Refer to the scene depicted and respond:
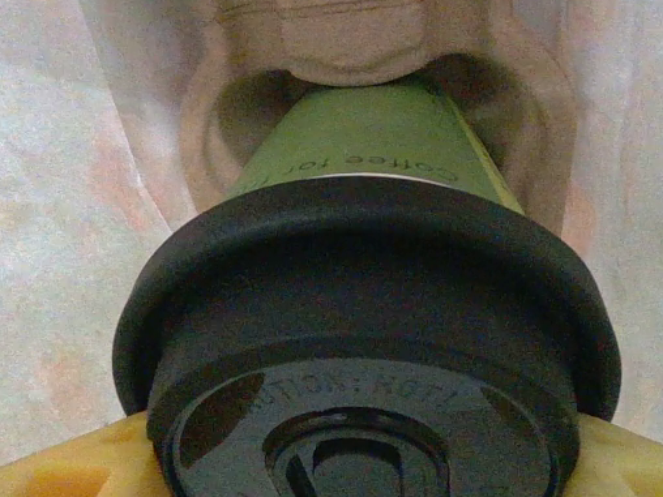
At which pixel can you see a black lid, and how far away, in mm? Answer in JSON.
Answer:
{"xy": [363, 335], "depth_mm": 61}

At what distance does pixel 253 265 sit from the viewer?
0.240 feet

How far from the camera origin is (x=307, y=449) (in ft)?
0.243

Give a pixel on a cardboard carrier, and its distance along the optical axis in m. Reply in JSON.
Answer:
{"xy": [363, 22], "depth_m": 0.119}

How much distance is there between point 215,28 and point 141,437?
97mm

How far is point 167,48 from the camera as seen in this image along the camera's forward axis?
0.136 metres

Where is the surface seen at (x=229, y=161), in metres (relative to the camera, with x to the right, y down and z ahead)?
(-0.030, -0.026, 0.152)

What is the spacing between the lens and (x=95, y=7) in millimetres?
118

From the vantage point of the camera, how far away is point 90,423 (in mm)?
116

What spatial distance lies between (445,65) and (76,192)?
9.5 centimetres

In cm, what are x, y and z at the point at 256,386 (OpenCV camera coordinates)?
(-1.0, 1.8, 6.9)

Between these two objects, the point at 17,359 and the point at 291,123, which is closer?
the point at 17,359

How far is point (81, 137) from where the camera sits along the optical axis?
0.377 feet

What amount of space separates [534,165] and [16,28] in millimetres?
124

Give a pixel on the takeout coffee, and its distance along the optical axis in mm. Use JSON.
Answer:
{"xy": [363, 138], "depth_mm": 99}

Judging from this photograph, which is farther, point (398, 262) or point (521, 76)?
point (521, 76)

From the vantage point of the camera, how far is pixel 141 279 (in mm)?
80

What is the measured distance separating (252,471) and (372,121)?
0.070m

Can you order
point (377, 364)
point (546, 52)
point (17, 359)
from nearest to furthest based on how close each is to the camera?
point (377, 364), point (17, 359), point (546, 52)

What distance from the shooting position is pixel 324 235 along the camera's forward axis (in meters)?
0.070
